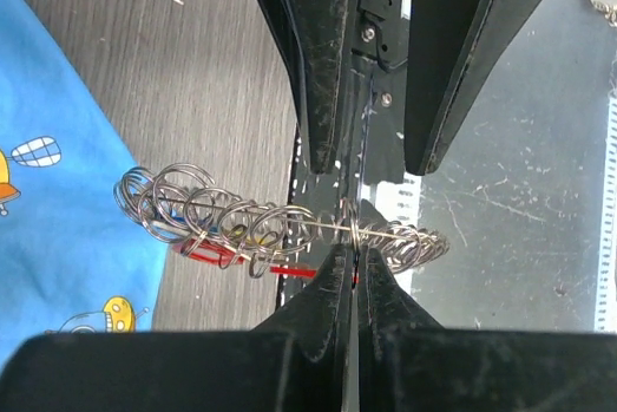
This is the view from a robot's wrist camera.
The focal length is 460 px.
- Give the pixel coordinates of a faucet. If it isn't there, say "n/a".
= n/a
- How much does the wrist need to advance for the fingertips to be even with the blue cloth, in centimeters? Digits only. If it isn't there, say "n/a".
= 8.5
